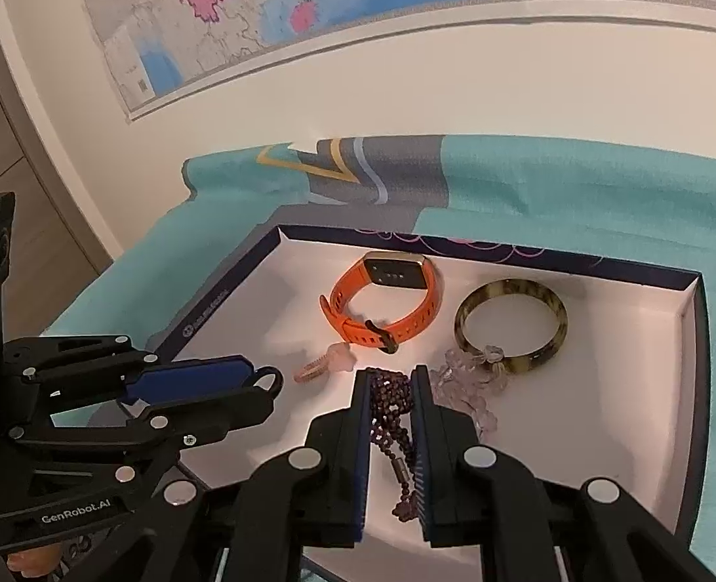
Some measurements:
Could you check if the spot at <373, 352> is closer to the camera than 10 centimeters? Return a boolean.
False
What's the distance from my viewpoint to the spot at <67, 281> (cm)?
115.8 centimeters.
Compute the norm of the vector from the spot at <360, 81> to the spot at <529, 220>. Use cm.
19.3 centimeters.
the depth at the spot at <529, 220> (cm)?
28.5 centimeters.
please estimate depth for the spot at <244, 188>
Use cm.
49.8 centimeters.
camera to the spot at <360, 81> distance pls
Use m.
0.329 meters.
